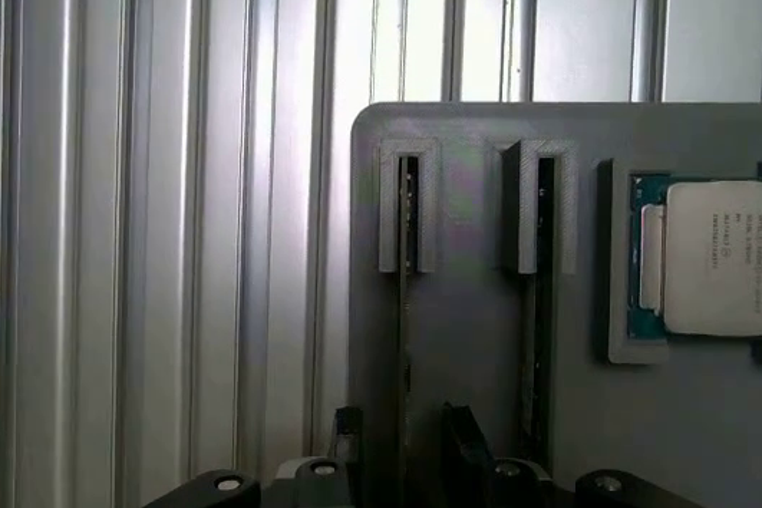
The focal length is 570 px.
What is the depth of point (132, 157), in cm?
18.3
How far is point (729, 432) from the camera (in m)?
0.17
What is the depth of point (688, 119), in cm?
16.5
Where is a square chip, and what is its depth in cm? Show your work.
Pixel: (735, 234)
Endpoints: (735, 181), (735, 336)
Apparent size = 336 - 181 = 155 px
Real size: about 4.2 cm
Depth = focal length * real size / apparent size = 570 * 4.2 / 155 = 15.4 cm
